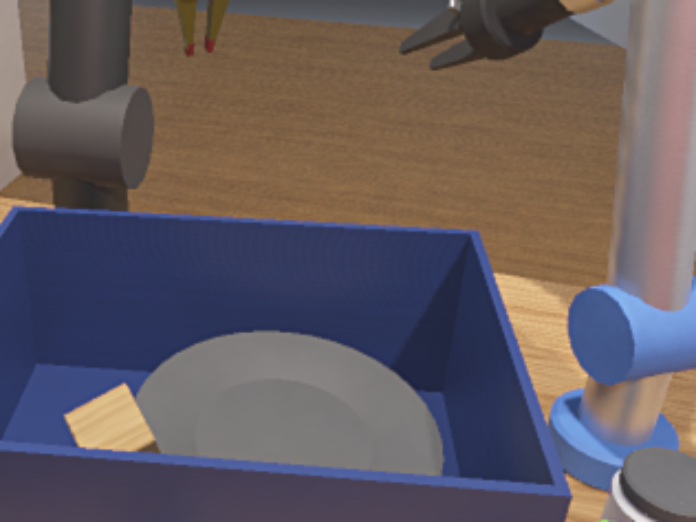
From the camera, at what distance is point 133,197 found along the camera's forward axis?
2808mm

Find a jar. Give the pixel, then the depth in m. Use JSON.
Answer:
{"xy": [668, 520], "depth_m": 0.590}

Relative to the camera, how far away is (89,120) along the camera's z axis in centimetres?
75.9

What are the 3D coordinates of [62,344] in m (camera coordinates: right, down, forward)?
(-0.270, 0.080, 0.776)

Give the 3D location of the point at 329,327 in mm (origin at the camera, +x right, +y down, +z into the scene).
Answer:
(-19, 60, 775)

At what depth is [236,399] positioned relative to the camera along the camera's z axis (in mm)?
677

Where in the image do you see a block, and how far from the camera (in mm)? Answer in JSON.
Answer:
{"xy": [111, 423], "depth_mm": 556}

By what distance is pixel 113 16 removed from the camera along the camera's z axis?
76.0 centimetres

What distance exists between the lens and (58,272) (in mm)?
736

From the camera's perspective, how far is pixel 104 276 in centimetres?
74.0

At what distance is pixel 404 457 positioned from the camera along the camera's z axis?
2.111ft

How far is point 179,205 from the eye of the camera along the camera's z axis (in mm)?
2779
